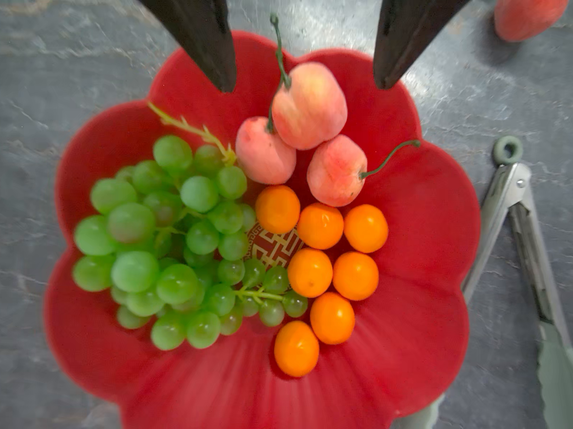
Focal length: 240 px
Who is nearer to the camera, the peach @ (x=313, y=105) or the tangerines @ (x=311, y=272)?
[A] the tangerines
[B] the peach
[B]
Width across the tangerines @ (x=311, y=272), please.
3.1 centimeters.
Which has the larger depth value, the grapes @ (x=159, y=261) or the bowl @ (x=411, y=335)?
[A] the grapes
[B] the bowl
[B]
